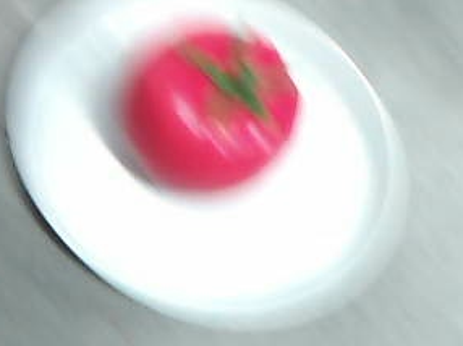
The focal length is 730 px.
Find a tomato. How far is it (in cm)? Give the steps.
Location: (212, 104)
Edges: (134, 146), (286, 70)
Size in the image = √((286 - 134)² + (146 - 70)²) = 170 px
True size ≈ 7.4 cm
Depth = focal length · true size / size in the image = 730 · 7.4 / 170 = 31.8 cm
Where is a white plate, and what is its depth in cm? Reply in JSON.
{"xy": [263, 254], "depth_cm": 35.4}
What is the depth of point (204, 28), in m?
0.311
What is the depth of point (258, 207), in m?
0.362
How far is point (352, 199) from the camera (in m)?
0.382
